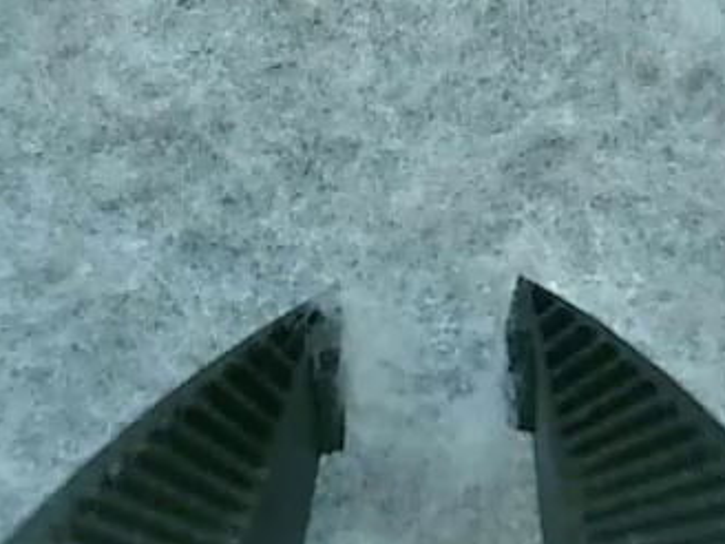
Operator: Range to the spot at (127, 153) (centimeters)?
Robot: 13.8
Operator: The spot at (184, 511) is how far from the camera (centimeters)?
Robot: 9.4
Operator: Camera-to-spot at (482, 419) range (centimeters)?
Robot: 13.3
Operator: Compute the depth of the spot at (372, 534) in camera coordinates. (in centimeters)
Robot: 13.5
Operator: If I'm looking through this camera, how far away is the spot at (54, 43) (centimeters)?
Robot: 13.9
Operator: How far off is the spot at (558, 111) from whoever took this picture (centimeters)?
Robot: 13.2
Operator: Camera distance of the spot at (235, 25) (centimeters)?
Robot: 13.6
